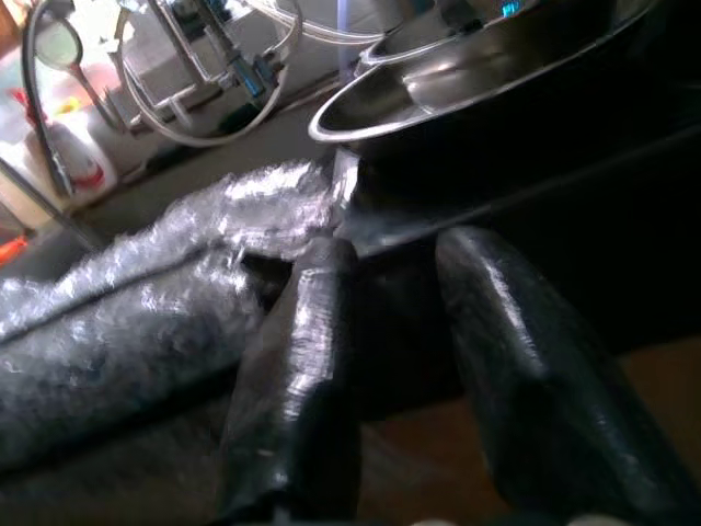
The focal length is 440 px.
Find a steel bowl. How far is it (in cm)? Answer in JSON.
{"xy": [398, 109], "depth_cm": 29.5}
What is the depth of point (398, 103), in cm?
29.8
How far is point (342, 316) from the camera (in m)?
0.067
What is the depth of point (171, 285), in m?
0.199
